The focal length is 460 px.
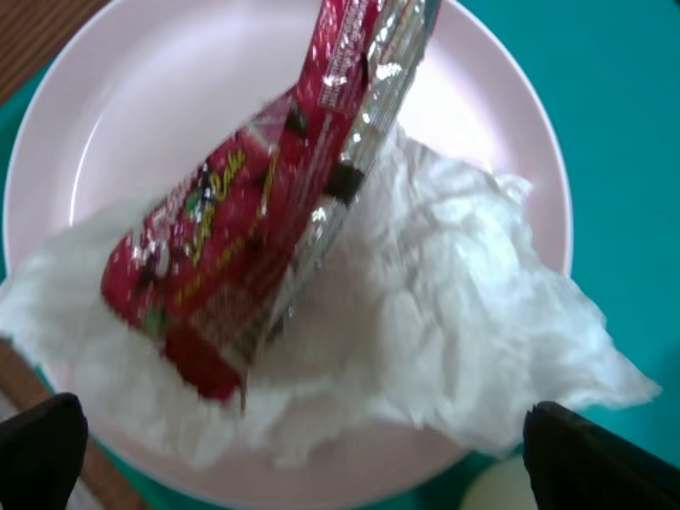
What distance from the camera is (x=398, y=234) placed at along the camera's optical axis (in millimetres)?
149

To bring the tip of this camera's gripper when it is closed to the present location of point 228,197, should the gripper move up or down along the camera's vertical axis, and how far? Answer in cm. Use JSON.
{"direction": "up", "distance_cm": 5.1}

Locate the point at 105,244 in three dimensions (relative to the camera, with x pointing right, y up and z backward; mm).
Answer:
(-84, 4, -158)

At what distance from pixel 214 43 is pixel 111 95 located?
0.130 feet

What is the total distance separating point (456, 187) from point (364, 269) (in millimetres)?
40

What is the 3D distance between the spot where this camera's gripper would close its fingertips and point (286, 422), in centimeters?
7.9

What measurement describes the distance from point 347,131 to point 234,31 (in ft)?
0.193

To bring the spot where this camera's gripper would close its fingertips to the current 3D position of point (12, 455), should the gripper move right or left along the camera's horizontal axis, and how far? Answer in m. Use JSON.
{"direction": "left", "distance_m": 0.044}

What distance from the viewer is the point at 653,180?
17.1 centimetres

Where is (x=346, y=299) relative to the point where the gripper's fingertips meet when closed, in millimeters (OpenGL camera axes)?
(10, 19, -59)

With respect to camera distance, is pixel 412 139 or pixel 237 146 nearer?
pixel 237 146

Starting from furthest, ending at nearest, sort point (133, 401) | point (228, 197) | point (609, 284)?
point (609, 284), point (133, 401), point (228, 197)

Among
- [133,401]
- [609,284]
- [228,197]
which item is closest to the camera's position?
[228,197]

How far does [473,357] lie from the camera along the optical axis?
0.138m

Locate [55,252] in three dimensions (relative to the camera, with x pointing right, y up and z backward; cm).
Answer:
(-10.0, 0.1, -15.4)

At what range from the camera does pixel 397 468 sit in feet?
0.554

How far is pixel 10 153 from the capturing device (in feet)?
0.522

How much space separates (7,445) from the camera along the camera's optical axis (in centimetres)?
6.7

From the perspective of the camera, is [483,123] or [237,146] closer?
[237,146]

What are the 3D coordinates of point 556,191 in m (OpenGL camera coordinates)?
(0.071, 0.021, -0.158)

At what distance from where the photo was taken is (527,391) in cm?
13.8

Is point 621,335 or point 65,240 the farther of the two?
point 621,335

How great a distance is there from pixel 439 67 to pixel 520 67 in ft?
0.094

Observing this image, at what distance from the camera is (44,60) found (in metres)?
0.164

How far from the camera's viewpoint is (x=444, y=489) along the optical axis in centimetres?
18.5

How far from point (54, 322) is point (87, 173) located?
0.177 ft

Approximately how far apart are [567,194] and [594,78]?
4.5 centimetres
